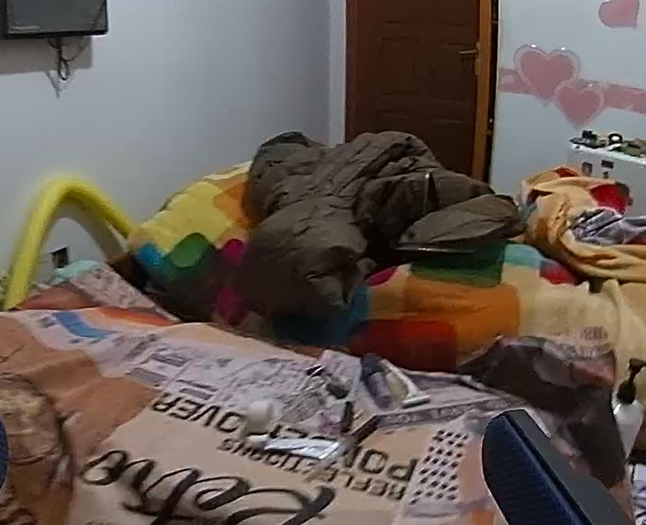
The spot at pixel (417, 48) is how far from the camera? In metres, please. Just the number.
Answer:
2.976
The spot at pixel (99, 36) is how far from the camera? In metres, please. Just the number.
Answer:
1.605
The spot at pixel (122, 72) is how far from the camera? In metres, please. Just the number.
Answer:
1.738
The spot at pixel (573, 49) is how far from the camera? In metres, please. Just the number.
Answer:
2.078
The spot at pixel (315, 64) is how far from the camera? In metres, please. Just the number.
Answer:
3.023
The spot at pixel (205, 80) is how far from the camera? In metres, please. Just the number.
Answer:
2.155
